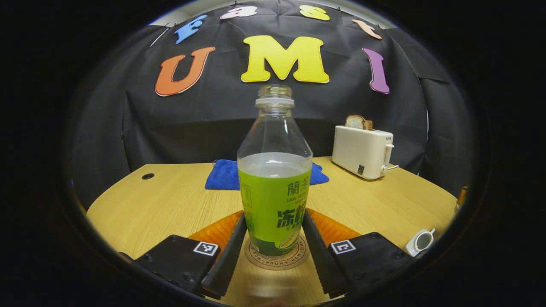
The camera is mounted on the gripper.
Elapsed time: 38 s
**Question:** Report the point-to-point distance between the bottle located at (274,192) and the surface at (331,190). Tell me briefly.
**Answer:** Around 25.7 centimeters, point to point.

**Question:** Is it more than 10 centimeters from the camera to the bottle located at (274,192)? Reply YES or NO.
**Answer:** NO

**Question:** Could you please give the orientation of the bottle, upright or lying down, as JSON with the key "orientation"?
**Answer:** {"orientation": "upright"}

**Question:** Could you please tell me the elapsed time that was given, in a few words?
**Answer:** 38 seconds

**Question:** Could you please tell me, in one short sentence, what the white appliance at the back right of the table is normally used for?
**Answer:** It is a toaster, normally used for toasting slices of bread.

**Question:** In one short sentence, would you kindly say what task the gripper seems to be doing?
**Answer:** It seems to be gripping a drink bottle, either to pick it up or to set it down.

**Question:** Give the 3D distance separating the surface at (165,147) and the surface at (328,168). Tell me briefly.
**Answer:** Close to 64.4 centimeters.

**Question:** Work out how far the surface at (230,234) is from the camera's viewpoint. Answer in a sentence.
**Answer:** The depth is 9.0 centimeters.

